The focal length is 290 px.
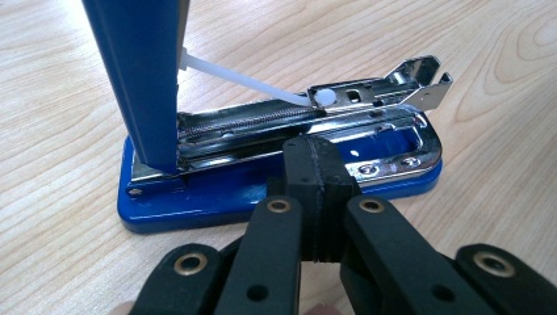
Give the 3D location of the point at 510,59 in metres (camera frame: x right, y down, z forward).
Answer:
(0.138, -0.058, 0.167)

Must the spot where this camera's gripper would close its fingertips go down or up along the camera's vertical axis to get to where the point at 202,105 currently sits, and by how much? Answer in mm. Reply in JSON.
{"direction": "up", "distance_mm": 33}

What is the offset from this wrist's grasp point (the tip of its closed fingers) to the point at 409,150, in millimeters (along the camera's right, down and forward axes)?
(42, -9, 2)

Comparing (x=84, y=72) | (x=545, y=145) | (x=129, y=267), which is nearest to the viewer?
(x=129, y=267)

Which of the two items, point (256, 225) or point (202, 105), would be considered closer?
point (256, 225)

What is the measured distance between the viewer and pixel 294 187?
2.95 inches

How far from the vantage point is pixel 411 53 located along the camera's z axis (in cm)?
17.1

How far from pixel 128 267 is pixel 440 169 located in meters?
0.12

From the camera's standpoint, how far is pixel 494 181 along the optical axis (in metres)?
0.12

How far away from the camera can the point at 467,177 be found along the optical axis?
0.12m

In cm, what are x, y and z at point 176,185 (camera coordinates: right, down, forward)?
(-3.7, 1.1, 10.5)

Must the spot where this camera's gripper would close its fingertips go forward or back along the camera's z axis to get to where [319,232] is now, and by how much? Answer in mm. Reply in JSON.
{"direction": "back", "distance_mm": 35}

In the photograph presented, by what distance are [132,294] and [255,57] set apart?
0.440 feet

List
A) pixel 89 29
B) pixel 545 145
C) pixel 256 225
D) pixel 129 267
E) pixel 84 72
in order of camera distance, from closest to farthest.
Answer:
pixel 256 225
pixel 129 267
pixel 545 145
pixel 84 72
pixel 89 29

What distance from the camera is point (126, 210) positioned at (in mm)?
102

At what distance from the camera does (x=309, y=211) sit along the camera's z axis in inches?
3.00

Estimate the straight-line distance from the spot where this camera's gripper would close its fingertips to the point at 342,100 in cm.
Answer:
3.2

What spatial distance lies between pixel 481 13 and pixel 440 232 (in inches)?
6.88

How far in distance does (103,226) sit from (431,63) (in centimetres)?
14.1

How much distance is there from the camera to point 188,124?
102 millimetres

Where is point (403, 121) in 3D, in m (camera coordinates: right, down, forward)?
(0.050, -0.014, 0.113)

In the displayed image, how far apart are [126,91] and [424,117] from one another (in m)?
0.11

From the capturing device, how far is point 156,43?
0.07 metres

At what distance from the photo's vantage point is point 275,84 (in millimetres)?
156

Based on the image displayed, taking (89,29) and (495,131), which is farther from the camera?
(89,29)

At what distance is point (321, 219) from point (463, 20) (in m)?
0.20
